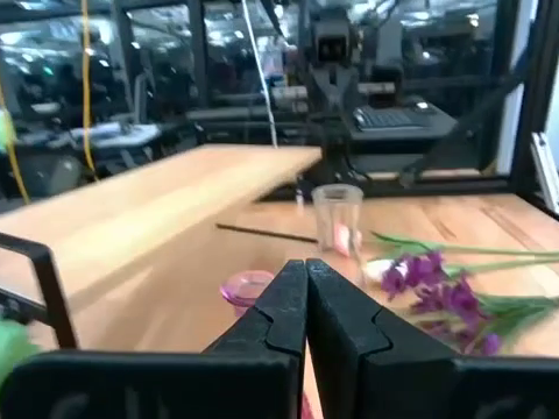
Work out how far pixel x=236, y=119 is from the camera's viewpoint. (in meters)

1.115 metres

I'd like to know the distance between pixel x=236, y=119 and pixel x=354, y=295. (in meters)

1.082 metres

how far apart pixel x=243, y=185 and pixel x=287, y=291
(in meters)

0.312 metres

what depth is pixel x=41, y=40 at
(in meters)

3.098 metres

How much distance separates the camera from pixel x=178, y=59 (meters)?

3.205 metres

